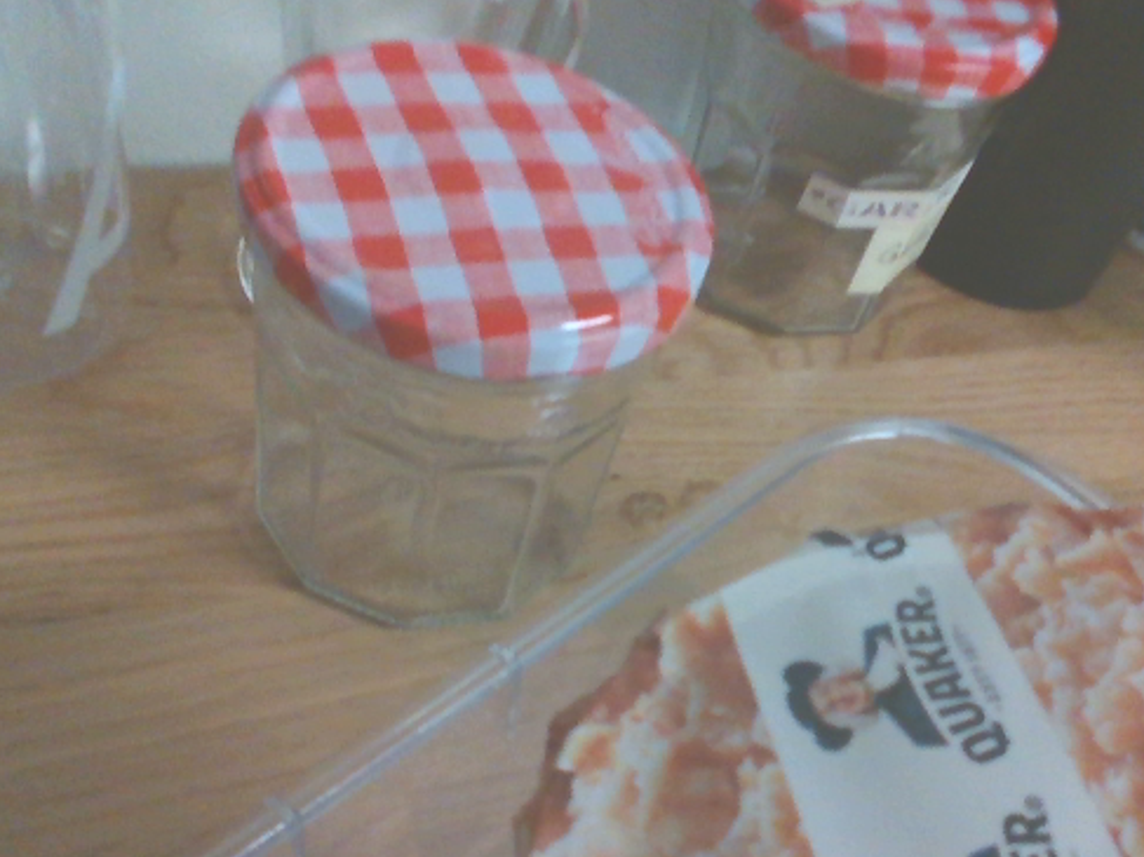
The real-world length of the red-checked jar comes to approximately 11.8 centimetres.
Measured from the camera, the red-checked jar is 23.3 centimetres away.
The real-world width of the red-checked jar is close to 7.8 centimetres.
